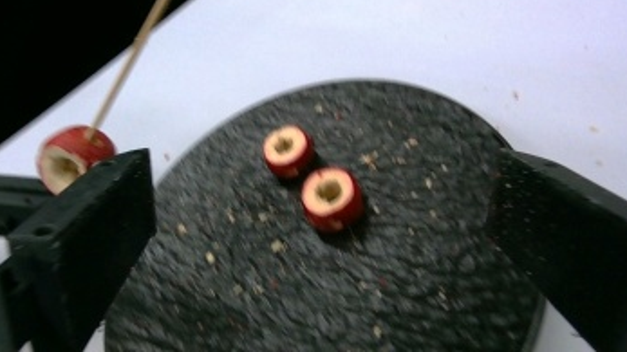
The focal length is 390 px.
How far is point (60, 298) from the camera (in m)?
0.061
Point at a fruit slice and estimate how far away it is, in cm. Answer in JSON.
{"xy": [71, 152], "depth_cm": 16.2}
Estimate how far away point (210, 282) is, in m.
0.199
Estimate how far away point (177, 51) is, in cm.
46.1
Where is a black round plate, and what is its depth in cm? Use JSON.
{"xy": [244, 284], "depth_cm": 19.1}
